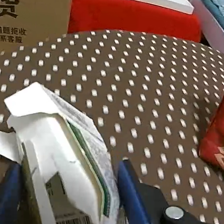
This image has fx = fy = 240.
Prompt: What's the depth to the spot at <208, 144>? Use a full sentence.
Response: The range from the camera to the spot at <208, 144> is 16.1 cm.

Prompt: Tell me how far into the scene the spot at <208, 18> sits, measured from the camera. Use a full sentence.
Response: The camera depth at the spot at <208, 18> is 124.0 cm.

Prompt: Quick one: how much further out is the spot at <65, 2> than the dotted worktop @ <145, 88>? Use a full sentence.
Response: The range offset of the spot at <65, 2> beyond the dotted worktop @ <145, 88> is 56.1 cm.

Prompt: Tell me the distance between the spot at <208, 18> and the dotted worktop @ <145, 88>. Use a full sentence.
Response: Measured in 3D, the distance from the spot at <208, 18> to the dotted worktop @ <145, 88> is 129.1 cm.

